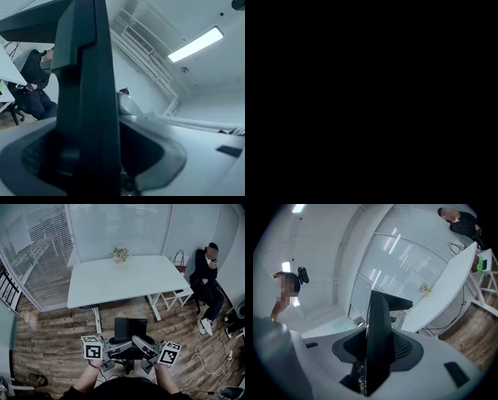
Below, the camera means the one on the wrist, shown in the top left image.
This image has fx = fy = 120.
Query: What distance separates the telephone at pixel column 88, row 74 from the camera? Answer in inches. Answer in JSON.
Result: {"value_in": 3.2}
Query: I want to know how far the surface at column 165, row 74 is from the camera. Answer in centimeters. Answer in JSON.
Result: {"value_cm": 317.4}
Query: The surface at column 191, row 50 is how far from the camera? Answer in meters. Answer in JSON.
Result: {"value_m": 1.927}
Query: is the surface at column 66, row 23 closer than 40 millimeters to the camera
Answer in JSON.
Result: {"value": false}
